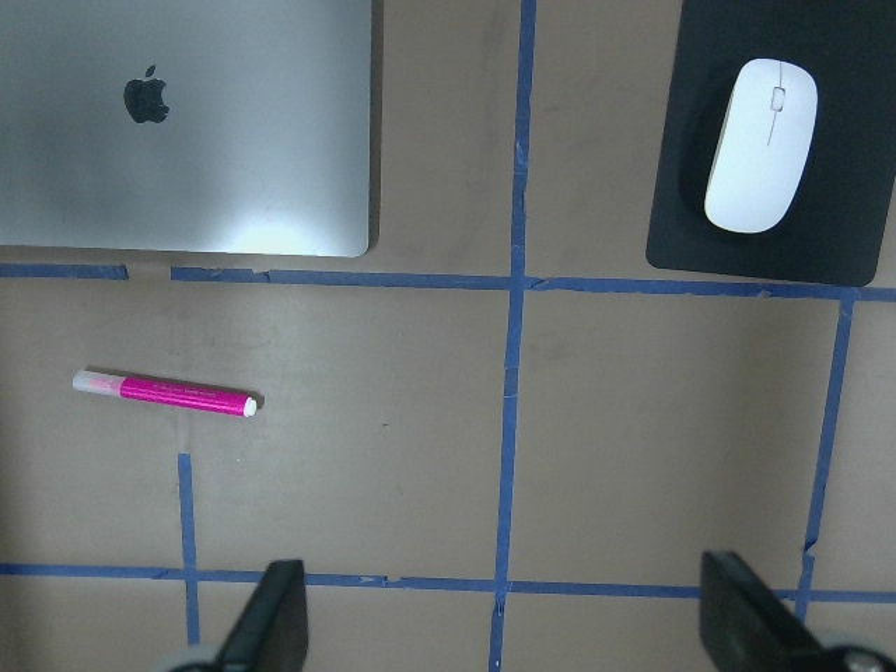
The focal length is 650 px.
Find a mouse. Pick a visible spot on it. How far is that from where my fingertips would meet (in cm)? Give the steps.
Where the fingertips would meet: at (500, 574), depth ≈ 16.0 cm
Mouse: at (763, 146), depth ≈ 42.4 cm
Ahead = object depth - fingertip depth = 42.4 - 16.0 = 26.4 cm
Right of the fingertips ≈ 19.1 cm
Down from the fingertips ≈ -18.2 cm
Straight-line distance = √(ahead² + right² + down²) = √(26.4² + 19.1² + (-18.2)²) = 37.3 cm
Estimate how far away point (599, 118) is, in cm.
44.4
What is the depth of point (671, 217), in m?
0.46
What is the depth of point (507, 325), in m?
0.47
